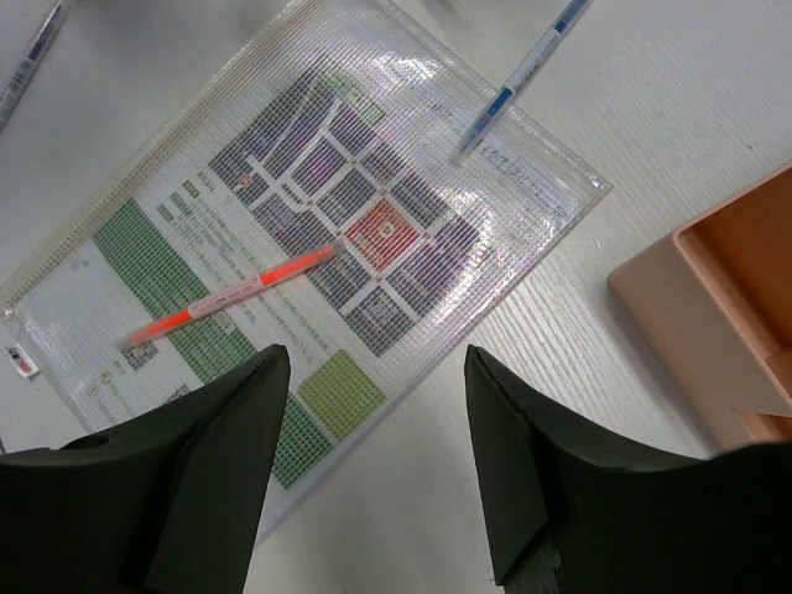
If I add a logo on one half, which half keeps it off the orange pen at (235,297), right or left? right
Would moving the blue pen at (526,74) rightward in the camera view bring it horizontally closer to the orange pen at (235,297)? no
